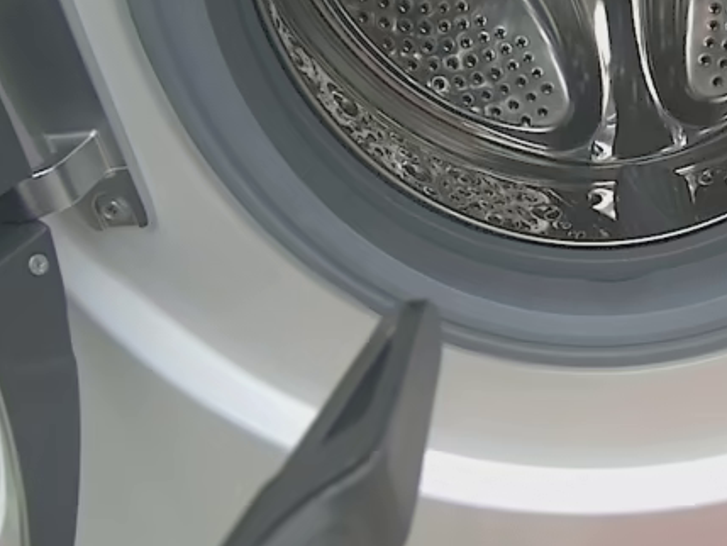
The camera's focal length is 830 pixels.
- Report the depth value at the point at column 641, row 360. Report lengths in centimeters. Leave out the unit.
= 30.3
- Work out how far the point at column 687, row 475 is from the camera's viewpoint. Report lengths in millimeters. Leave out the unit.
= 314
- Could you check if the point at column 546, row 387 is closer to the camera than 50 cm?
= Yep
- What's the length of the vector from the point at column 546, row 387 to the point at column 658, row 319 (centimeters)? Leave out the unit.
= 5.2
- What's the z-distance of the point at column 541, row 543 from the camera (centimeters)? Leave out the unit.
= 34.8
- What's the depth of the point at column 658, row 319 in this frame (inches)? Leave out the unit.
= 11.5
